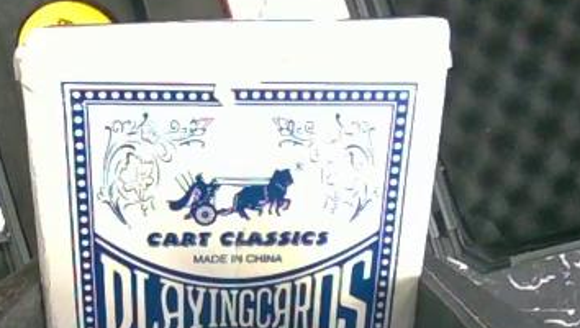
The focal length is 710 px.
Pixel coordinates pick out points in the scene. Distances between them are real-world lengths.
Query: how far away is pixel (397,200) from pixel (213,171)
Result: 0.030 m
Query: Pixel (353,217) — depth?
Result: 0.117 m
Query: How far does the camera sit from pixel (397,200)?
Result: 0.117 m
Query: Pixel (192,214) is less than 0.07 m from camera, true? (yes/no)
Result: No
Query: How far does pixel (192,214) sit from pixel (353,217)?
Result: 0.026 m
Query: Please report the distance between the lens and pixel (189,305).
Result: 0.118 m
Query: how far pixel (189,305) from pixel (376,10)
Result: 0.294 m
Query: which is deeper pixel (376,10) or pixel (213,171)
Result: Pixel (376,10)
